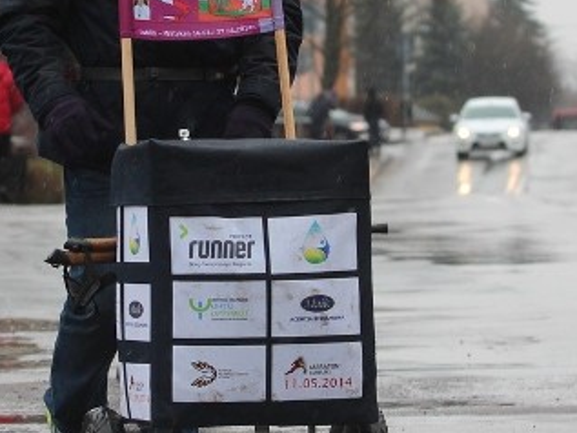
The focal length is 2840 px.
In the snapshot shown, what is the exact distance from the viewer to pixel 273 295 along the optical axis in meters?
6.29

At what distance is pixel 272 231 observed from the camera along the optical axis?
6257 mm

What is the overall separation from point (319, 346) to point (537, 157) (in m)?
60.8

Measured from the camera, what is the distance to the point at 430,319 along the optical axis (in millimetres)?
12895

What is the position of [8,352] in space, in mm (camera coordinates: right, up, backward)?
(-1117, -540, -11323)

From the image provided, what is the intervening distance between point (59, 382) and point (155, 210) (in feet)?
2.91

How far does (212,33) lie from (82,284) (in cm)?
67

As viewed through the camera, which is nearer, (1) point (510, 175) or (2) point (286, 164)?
(2) point (286, 164)

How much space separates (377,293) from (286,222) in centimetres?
825

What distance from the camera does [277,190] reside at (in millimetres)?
6239

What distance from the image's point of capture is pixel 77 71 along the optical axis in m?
6.80

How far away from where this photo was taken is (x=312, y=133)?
209ft

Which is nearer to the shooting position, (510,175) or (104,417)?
(104,417)

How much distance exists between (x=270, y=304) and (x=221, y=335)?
0.42 ft

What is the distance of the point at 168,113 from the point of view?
268 inches

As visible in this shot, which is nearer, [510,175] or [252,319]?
[252,319]

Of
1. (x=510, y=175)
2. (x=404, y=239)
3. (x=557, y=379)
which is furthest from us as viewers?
(x=510, y=175)

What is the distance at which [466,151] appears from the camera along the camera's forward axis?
65885 millimetres

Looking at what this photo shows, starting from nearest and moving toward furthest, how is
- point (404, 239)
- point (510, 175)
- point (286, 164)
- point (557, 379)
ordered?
point (286, 164) → point (557, 379) → point (404, 239) → point (510, 175)

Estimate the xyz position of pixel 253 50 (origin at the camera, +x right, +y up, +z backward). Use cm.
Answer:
(-8, 40, -681)

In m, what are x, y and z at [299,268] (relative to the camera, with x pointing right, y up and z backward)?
(0.02, -0.11, -6.30)

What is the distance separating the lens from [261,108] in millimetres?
6734

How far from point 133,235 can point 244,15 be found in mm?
660
